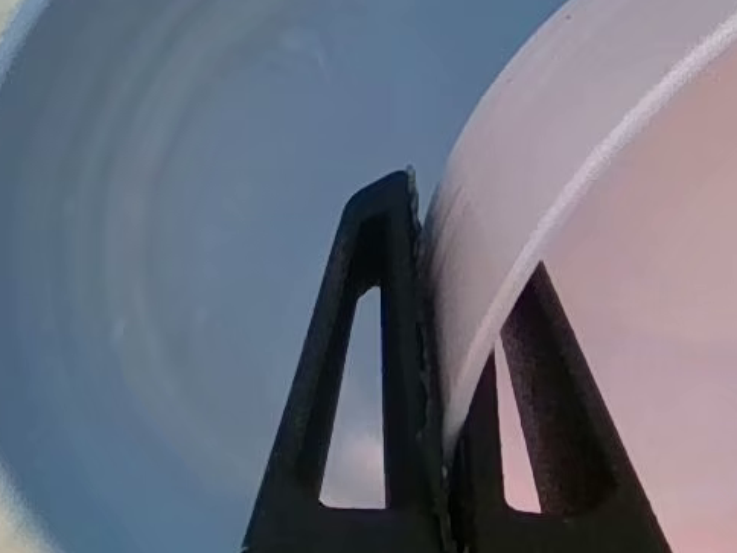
How far away does the slate-blue plate at (198, 136) sit from the point where this was shot (millimetres)? Return JSON.
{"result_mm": 177}
What is the depth value of the surface at (711, 227) (millimetres)? Return JSON.
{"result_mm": 175}
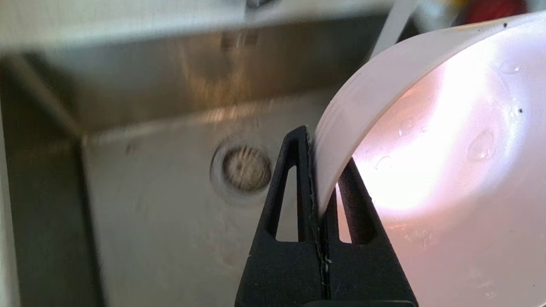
How far away does the surface at (464, 246) sit from the point where this was shot (millimetres)? Return JSON.
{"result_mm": 176}
What is the depth value of the pink bowl at (464, 170) (millimetres)? Return JSON.
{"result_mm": 175}
